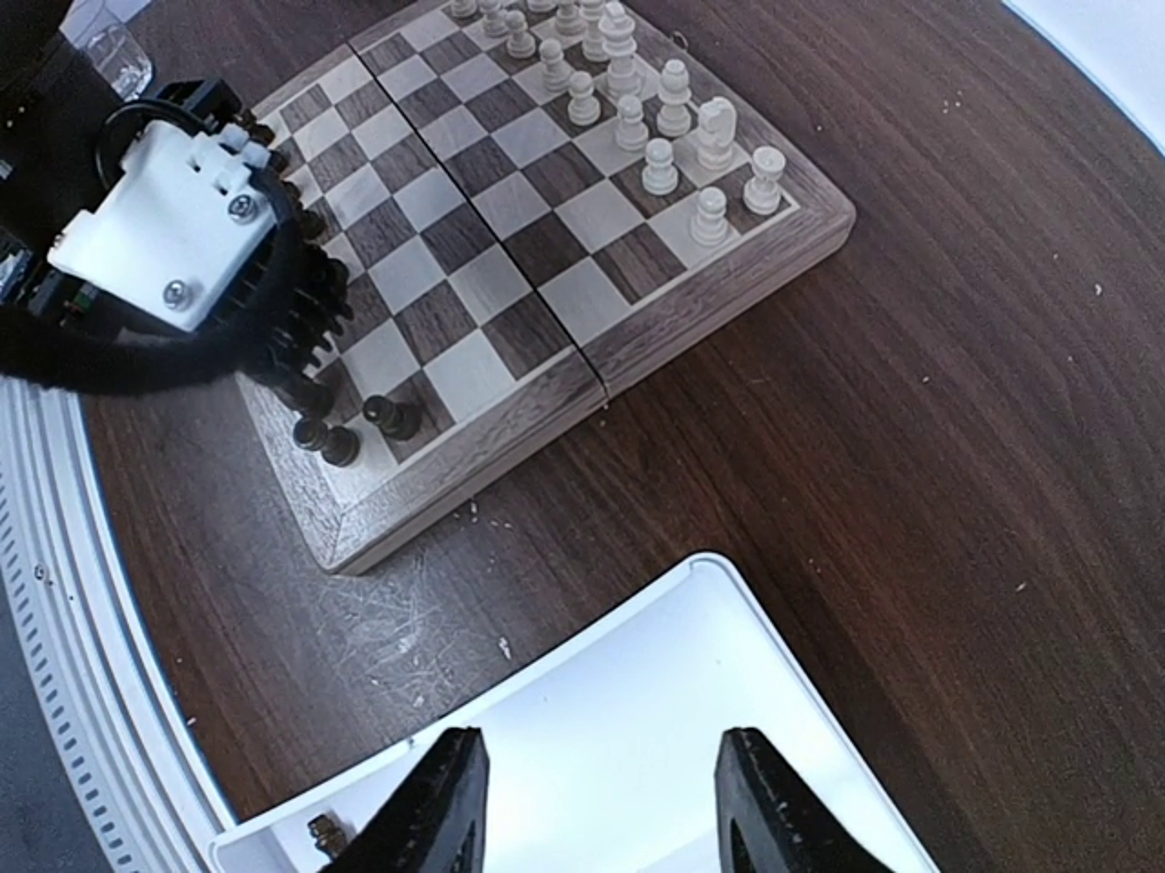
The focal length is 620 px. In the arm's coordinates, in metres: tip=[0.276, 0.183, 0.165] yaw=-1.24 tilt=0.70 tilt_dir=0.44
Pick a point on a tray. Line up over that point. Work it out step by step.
Tray: pixel (621, 699)
Where the gripper would land: (635, 669)
Error right in the image ≈ -0.005 m
Error up in the image ≈ -0.013 m
Image right, in the arm's axes = (cos(yaw), sin(yaw)) = (cos(-1.24), sin(-1.24)) = (0.325, -0.946)
Image up, in the arm's axes = (-sin(yaw), cos(yaw)) = (0.946, 0.325)
Move = error right · image right + error up · image up = -0.005 · (0.325, -0.946) + (-0.013) · (0.946, 0.325) = (-0.014, 0.001) m
Goal = tip + move = (0.276, 0.183) + (-0.014, 0.001) = (0.262, 0.184) m
Distance to move = √((-0.014)² + 0.001²) = 0.014 m
Lined up before the move (within 0.02 m)? 0.014 < 0.02, so yes
